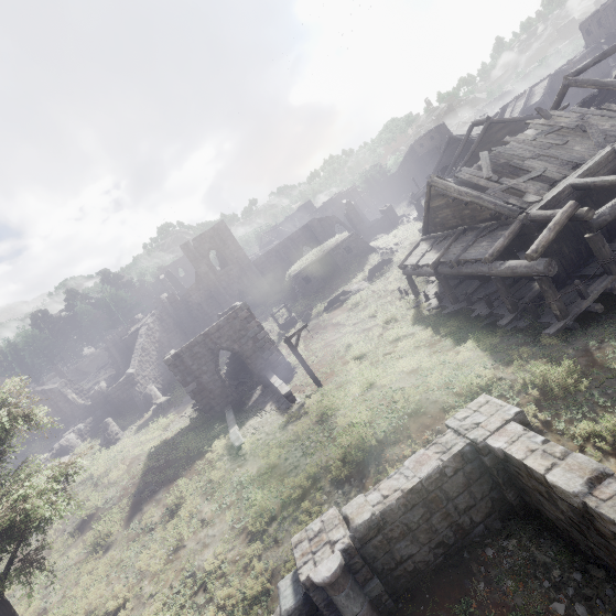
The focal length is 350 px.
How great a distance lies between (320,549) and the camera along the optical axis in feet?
25.2

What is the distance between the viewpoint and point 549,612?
21.4 ft

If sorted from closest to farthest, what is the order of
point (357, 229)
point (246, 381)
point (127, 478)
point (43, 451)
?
1. point (127, 478)
2. point (246, 381)
3. point (43, 451)
4. point (357, 229)

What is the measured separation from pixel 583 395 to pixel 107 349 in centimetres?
4758

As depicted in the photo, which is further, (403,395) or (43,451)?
(43,451)

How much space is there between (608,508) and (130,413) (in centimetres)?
3549

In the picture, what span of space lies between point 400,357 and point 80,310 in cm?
7902

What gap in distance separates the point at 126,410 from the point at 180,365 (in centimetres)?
1742

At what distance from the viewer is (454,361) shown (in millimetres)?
14490

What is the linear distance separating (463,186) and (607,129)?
6.19 m

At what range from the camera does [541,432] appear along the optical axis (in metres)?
9.87

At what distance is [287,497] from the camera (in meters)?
12.4

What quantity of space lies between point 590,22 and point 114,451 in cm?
6830

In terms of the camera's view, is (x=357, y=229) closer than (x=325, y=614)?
No

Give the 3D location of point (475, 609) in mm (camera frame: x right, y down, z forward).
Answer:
(3243, 5861, 6959)

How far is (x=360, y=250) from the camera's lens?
37462 millimetres

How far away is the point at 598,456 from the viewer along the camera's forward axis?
860 centimetres

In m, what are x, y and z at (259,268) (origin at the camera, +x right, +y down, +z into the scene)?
(-5.99, -4.88, 43.06)

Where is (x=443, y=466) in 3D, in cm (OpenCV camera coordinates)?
(301, 353, 795)

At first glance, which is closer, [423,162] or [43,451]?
[43,451]

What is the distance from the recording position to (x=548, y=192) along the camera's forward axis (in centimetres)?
1532

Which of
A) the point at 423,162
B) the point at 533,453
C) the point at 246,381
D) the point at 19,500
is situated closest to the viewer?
the point at 533,453

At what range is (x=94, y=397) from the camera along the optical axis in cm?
3364
